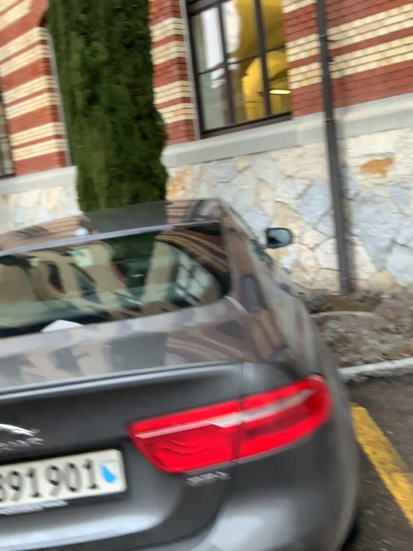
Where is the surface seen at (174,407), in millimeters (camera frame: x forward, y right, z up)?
(1334, -75, -308)

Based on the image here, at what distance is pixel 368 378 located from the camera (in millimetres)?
3705

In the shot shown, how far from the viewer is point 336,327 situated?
165 inches

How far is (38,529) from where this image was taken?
54.8 inches

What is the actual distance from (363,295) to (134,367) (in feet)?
12.0

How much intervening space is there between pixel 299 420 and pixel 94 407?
0.51 m

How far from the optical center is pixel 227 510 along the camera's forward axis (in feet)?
4.51

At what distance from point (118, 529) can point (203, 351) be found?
47cm

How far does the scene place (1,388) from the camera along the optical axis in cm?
132

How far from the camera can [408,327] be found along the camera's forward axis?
13.6 ft

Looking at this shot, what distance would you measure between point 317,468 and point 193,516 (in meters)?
0.38

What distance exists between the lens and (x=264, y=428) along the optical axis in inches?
54.6

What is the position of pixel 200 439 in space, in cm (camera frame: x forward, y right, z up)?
(138, -1, -39)

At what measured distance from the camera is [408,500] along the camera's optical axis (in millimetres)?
2408

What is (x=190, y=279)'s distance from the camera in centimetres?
202

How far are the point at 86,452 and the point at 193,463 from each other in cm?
26

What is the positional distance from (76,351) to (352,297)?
11.8 ft

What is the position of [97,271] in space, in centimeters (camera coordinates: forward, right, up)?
(207, -40, 1)
